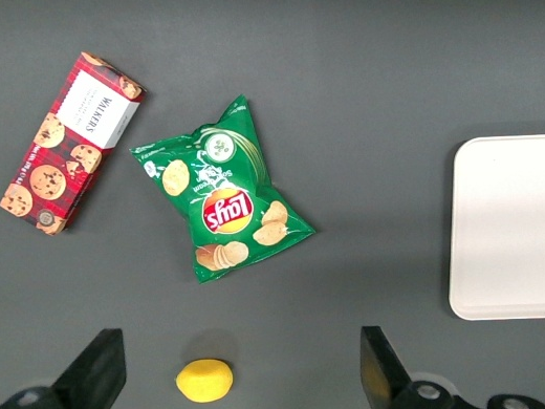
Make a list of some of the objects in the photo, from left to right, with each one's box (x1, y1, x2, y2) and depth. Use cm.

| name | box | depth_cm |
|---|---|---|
| green chip bag | [131, 95, 314, 282] | 49.3 |
| yellow lemon | [176, 359, 233, 403] | 55.5 |

